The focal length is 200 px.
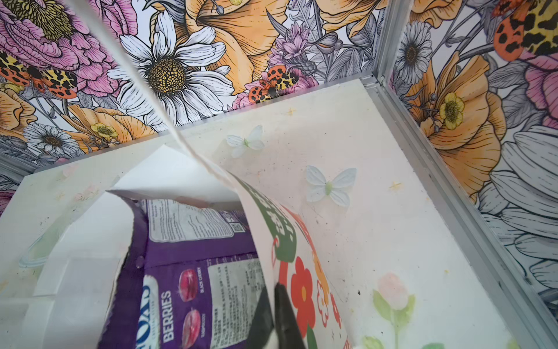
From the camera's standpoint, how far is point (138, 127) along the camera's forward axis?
62.5cm

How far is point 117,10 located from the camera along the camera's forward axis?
0.402 metres

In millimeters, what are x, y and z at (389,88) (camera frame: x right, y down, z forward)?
(329, -250, 556)

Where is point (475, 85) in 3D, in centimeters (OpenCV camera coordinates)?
(34.1, -15.3, 33.0)

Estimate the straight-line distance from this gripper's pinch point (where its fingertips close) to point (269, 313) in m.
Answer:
0.023

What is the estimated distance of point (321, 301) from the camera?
0.153m

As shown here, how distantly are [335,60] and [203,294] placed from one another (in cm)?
61.0

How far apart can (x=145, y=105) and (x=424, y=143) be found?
74.5 cm

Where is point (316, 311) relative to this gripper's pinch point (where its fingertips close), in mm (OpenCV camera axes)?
(30, 34, 43)

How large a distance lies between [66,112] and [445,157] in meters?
0.975

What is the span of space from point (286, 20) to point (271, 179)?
1.142 feet

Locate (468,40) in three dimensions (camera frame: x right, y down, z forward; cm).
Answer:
(32.2, -21.9, 32.3)

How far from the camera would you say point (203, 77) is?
1.746 ft

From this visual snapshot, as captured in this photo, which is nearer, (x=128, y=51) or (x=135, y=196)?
(x=135, y=196)

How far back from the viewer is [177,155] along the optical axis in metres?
0.140

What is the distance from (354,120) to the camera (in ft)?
1.613

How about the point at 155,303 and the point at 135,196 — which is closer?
the point at 155,303

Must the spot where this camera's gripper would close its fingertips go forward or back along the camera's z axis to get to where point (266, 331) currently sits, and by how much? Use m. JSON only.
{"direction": "back", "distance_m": 0.030}

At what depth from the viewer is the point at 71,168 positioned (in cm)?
62.2

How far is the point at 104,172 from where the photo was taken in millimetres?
581

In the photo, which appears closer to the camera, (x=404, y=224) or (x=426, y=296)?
(x=426, y=296)

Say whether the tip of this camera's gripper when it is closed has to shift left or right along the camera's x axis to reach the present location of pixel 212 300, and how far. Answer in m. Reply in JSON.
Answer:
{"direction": "left", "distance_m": 0.043}

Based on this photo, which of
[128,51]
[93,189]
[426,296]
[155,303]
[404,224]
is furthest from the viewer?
[93,189]

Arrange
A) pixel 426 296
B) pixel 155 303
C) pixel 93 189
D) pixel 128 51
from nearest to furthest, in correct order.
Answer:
pixel 155 303
pixel 426 296
pixel 128 51
pixel 93 189

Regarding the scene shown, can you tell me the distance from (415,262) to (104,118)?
2.754 feet

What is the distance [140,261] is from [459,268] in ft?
1.394

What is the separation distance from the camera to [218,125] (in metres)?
0.583
